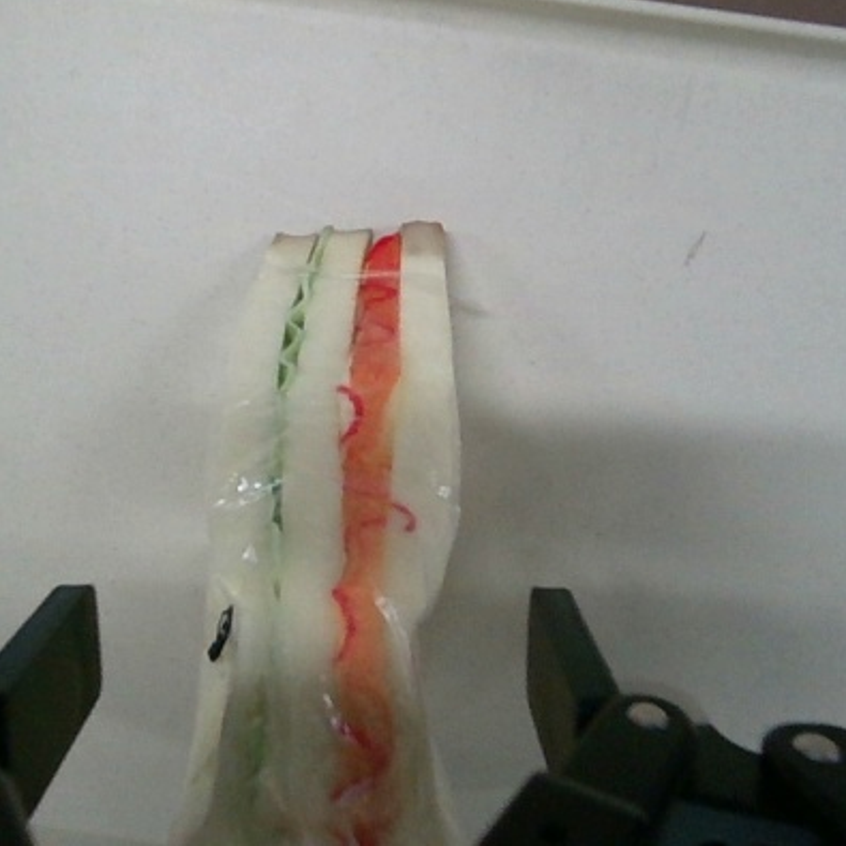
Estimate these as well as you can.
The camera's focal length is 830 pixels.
Report the horizontal and vertical correction that brings the gripper in line with the cream tray seen at (804, 247). [cm]

12.4 right; 6.8 up

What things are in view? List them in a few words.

Wrapped sandwich, pale tray, dark gripper jaws

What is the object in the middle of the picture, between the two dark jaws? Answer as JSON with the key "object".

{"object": "sandwich in clear wrap"}

What's the approach distance from the fingertips to the cream tray seen at (804, 247)? [cm] Number only.

6.6

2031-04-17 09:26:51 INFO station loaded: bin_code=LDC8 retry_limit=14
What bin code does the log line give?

The bin code is LDC8.

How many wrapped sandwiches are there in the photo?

There is one wrapped sandwich.

Are my finger tips less than 4 centimeters off from the sandwich seen at (333, 525)? Answer yes or no.

Yes

